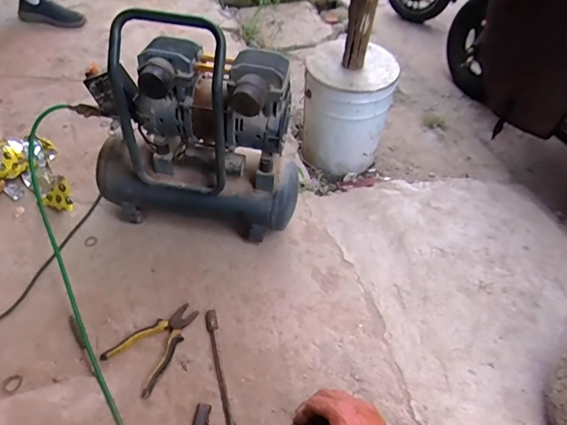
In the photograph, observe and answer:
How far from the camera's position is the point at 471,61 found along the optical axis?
1.811m

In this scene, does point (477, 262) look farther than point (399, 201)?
No

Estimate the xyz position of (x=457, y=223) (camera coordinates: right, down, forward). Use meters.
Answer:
(0.515, 0.032, 1.164)

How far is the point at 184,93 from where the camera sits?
74.2cm

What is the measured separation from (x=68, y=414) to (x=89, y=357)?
113 millimetres

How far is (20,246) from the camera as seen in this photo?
0.926m

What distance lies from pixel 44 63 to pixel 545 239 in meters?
1.837

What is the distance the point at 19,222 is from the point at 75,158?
26.1 cm

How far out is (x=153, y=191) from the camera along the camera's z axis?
89.3 cm

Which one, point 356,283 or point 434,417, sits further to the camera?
point 356,283

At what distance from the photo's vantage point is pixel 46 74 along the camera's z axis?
145.3 centimetres

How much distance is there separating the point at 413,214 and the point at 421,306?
1.058 ft

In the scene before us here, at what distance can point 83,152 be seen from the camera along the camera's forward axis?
1175 millimetres

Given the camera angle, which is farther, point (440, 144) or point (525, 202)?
point (440, 144)

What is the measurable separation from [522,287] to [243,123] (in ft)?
2.761

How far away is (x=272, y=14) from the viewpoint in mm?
2406

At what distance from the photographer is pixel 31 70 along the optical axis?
1.449m

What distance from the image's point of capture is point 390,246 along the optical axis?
1.039 m

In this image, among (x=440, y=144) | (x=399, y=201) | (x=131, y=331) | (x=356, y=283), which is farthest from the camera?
(x=440, y=144)

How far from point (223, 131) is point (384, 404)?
0.610m

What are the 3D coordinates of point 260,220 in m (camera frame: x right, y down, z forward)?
(-0.054, 0.019, 0.912)

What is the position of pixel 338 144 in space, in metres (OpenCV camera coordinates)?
(0.187, -0.229, 1.330)

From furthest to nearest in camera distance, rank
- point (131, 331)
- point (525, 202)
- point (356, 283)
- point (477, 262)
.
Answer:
1. point (525, 202)
2. point (477, 262)
3. point (356, 283)
4. point (131, 331)
